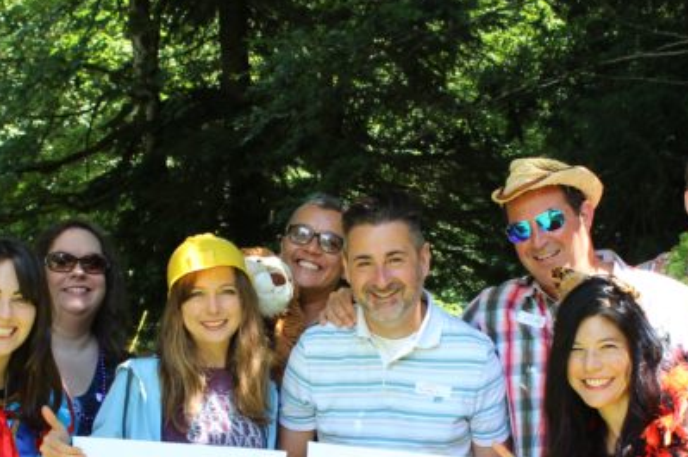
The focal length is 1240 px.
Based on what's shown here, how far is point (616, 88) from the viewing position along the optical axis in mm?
11920

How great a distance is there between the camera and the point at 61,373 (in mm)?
4327

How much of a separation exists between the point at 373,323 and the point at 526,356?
555 mm

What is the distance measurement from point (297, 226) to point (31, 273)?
130cm

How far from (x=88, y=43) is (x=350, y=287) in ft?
27.3

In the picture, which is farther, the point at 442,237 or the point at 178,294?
the point at 442,237

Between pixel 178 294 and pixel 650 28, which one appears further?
pixel 650 28

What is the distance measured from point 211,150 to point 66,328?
6778mm

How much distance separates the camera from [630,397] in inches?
141

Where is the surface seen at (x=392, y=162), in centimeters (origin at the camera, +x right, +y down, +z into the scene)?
(43, -57, 1102)

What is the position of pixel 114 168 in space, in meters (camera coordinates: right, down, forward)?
(-2.28, -0.59, 12.39)

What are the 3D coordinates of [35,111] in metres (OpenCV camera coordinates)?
(-2.79, -1.05, 11.32)

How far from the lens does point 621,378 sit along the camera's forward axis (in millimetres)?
3567

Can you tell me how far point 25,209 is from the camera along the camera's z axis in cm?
1165

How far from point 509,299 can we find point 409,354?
0.51 meters

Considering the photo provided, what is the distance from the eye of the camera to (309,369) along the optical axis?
160 inches

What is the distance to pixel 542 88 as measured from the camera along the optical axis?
11337mm

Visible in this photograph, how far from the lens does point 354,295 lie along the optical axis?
13.5 feet

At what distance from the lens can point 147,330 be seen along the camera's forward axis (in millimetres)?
13882

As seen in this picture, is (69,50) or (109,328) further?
(69,50)

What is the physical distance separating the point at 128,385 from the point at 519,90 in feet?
24.9
